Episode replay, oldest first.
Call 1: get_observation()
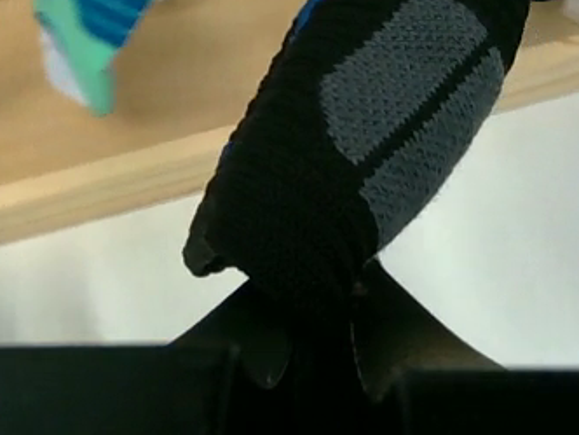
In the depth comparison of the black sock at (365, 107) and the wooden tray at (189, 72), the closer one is the black sock.
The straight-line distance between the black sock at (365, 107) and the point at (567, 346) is 37.1 cm.
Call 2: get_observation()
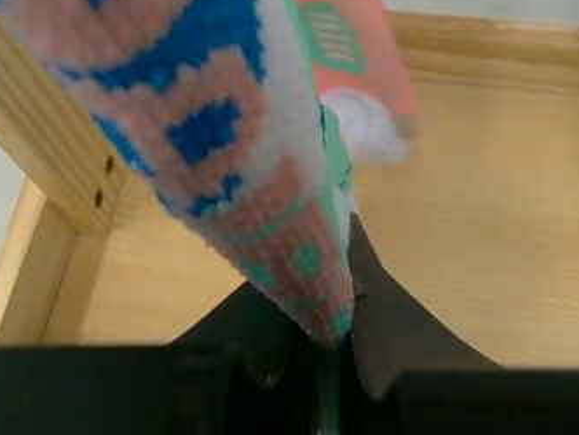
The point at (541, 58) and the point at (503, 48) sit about 2.4 cm from each other.
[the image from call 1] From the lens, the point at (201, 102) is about 50.8 cm away.
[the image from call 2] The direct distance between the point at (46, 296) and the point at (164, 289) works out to 6.1 cm.
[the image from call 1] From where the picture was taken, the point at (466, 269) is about 44.3 cm away.
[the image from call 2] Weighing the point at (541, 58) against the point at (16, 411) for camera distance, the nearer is the point at (16, 411).
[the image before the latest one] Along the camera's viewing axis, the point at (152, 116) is 50.6 cm out.
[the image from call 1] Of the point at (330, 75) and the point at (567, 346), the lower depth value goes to the point at (330, 75).
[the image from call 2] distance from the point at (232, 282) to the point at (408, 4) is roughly 22.7 cm
